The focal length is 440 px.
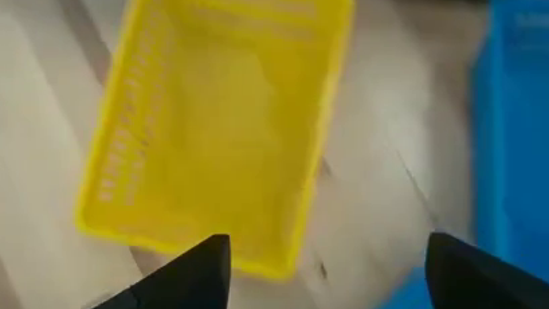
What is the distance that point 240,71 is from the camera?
0.938 ft

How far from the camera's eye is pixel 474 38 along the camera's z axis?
0.935 feet

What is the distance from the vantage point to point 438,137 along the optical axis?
27.4 cm

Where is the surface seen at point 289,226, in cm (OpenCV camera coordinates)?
(0.9, 4.4, 26.5)

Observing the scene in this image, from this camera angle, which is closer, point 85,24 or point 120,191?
point 120,191

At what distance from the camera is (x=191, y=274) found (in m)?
0.080

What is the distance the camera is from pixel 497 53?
0.738 ft

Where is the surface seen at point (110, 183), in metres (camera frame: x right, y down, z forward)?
(-0.090, 0.016, 0.241)

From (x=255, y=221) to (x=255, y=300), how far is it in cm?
4.8

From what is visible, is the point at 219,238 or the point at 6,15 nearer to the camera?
the point at 219,238

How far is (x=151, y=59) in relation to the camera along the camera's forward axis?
0.262 m

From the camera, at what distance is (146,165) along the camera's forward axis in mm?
276

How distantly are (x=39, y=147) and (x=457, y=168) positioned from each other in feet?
0.879

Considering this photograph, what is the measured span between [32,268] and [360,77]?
0.240 m

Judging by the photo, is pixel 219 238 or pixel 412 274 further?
pixel 412 274

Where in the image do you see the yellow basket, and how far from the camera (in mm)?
[215, 129], 280 mm

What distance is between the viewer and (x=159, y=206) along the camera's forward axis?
273 millimetres

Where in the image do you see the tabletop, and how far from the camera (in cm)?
[4,110], 29.0 cm

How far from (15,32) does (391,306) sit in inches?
11.88
